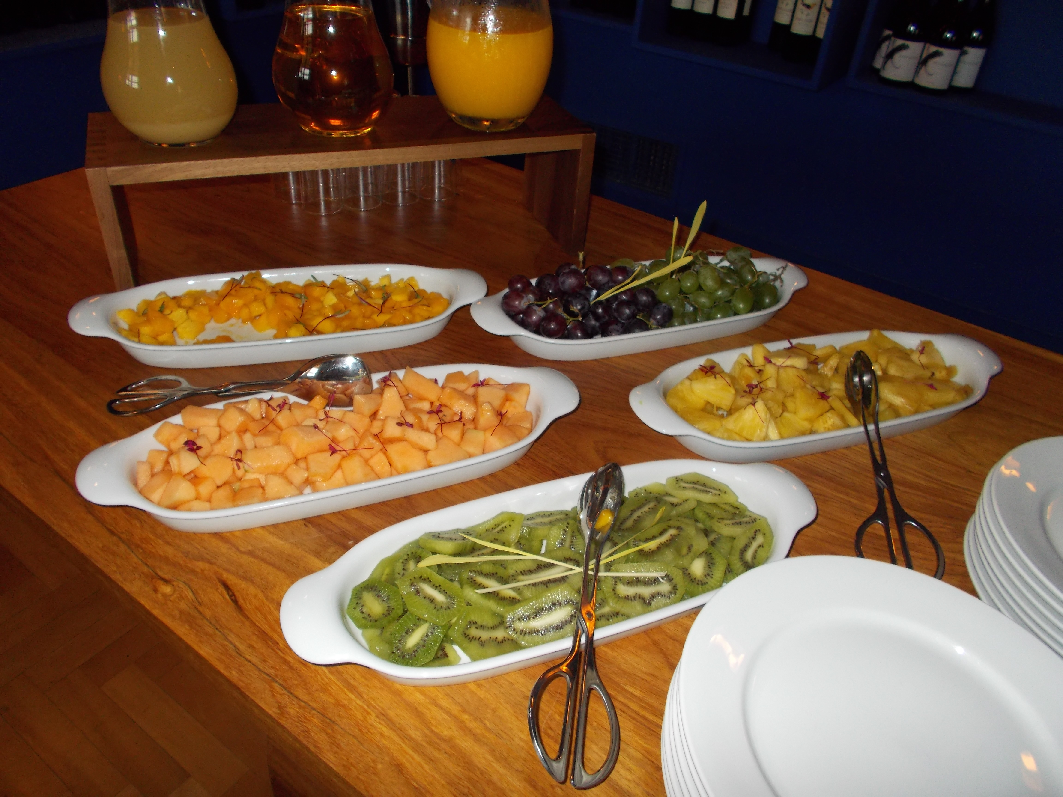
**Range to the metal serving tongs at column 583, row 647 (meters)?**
around 0.654 m

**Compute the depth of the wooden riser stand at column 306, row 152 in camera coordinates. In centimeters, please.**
around 102.9 cm

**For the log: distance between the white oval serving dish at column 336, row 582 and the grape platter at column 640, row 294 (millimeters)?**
around 502 mm

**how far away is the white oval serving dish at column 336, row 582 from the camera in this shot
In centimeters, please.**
around 67.4 cm

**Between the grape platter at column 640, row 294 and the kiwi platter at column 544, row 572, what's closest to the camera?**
the kiwi platter

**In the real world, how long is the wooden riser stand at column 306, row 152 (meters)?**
around 0.589 m

